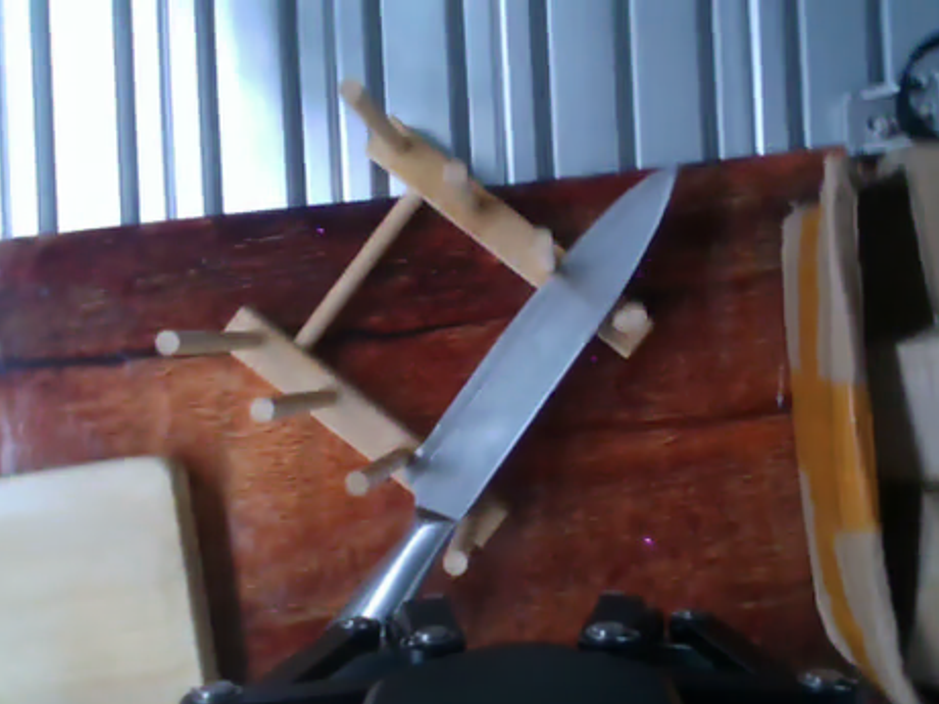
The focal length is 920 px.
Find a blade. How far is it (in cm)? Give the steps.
Location: (529, 358)
Opposite edges: (423, 509), (662, 171)
Size in pixels = sqrt((662 - 423)^2 + (509 - 171)^2) = 414 px
Physical size ≈ 18.7 cm
Distance = focal length * physical size / size in pixels = 920 * 18.7 / 414 = 41.6 cm
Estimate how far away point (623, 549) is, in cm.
44.2
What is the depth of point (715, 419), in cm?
44.2
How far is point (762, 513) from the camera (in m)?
0.441
